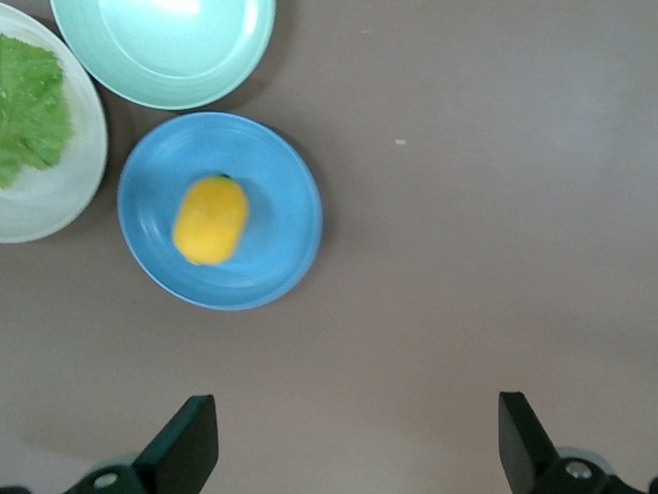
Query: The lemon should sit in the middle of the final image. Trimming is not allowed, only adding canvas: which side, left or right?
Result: Left
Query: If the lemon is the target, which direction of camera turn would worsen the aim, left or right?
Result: Right
